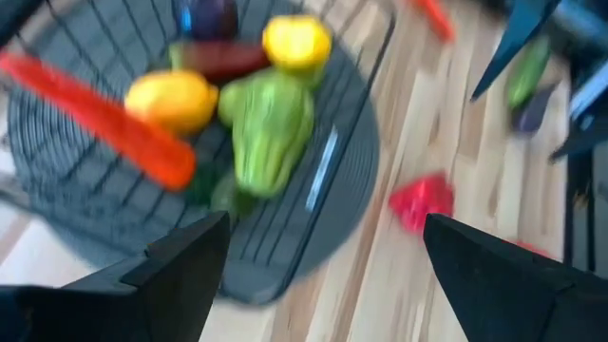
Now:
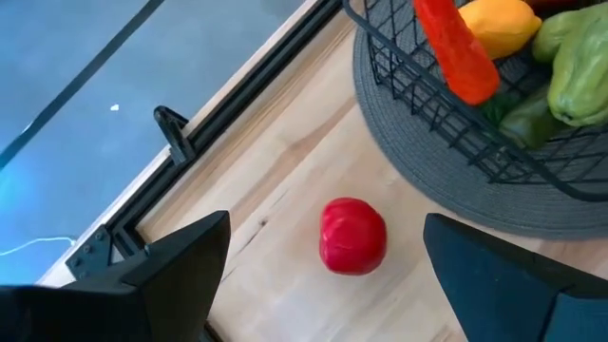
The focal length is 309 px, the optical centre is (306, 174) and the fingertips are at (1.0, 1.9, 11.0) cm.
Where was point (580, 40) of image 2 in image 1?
[243, 121]
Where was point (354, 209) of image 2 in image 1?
out of view
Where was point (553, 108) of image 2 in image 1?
[242, 186]
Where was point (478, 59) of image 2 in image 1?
[162, 146]
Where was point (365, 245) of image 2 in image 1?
out of view
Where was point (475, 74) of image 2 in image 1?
[167, 160]
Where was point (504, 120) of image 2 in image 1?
[212, 196]
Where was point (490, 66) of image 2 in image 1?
[180, 149]
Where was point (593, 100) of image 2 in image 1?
[264, 178]
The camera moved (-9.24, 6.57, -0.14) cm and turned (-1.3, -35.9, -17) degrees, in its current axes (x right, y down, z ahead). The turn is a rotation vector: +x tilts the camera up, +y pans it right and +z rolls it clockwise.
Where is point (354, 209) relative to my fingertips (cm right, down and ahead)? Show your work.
In image 1: out of view, so can't triangulate
Depth by eye ≈ 27.0 cm
Right of the camera = (x - centre x) * depth / focal length = (354 - 306) * 27.0 / 309 = 4.2 cm
Down from the camera = (y - centre y) * depth / focal length = (209 - 174) * 27.0 / 309 = 3.1 cm
Offset = (right, down, depth) - fingertips = (4.2, 3.1, 27.0) - (1.0, 1.9, 11.0) = (3.2, 1.2, 16.0) cm
Between the fingers? no
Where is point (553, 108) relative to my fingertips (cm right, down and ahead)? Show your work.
In image 1: (242, 186)
Lens distortion: small
Without the rotation = (242, 186) rotated by (1.3, 35.9, 17) degrees = (442, 190)
Shift in x = 442 - 553 = -111 px
Pixels from centre = 442 - 306 = 136 px
Depth = (focal length * move right - pixels from centre * move ahead) / shift = (309 * (-9.24) - 136 * (-0.14)) / (-111) = (-2855.16 - (-19.04)) / (-111) = -2836.12 / (-111) = 25.6 cm
Right of the camera ≈ 20.8 cm
Down from the camera ≈ -5.5 cm
Offset = (right, down, depth) - fingertips = (20.8, -5.5, 25.6) - (1.0, 1.9, 11.0) = (19.8, -7.4, 14.6) cm
Between the fingers? no
